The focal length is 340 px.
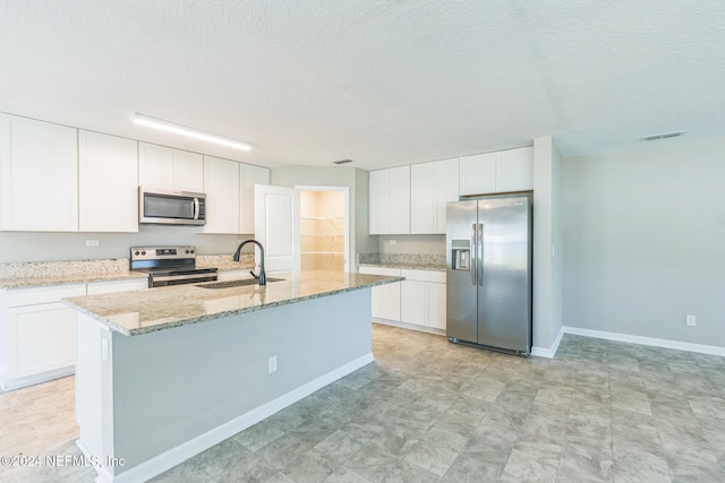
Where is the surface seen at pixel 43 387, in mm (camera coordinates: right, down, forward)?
(-2777, 1273, 2949)

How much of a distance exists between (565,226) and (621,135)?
139 centimetres

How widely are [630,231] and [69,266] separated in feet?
21.3

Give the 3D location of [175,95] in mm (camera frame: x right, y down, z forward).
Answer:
(-1433, -1117, 2588)

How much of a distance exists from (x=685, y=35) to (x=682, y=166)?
2.85 m

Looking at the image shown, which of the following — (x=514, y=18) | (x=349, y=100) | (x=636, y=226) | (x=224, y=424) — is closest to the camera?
(x=514, y=18)

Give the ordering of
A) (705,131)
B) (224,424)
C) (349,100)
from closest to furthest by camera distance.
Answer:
(224,424), (349,100), (705,131)

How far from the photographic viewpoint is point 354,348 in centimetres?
335

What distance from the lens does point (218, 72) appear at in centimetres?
225

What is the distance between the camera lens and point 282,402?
260 centimetres

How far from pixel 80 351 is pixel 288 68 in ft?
7.05

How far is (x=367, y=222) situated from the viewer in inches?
217

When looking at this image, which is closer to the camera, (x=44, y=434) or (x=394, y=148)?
(x=44, y=434)

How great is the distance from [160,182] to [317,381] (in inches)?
117

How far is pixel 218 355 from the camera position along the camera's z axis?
2211mm

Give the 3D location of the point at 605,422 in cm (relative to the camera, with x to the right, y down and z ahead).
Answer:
(173, 129, 241)

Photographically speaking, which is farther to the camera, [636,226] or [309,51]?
[636,226]

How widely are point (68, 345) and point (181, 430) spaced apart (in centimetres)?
202

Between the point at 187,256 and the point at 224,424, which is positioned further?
the point at 187,256

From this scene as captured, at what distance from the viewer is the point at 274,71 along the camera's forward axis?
2236 millimetres

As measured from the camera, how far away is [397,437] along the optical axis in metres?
2.23

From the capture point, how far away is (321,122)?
3.20m

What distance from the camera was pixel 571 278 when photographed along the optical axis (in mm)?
4605
